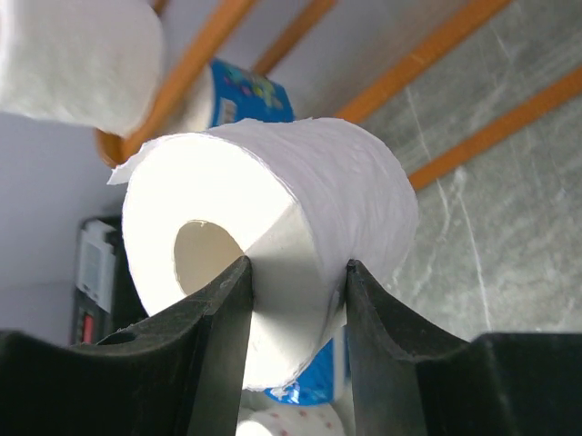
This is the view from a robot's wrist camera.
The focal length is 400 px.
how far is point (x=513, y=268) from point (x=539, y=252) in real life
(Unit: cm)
~3.0 cm
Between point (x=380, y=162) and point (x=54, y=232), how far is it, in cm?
~71.5 cm
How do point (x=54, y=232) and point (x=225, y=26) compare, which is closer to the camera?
Point (x=225, y=26)
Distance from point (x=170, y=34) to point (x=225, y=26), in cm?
~7.9 cm
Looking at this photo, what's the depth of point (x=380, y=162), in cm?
~18.7 cm
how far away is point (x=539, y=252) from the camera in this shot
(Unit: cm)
~38.2 cm
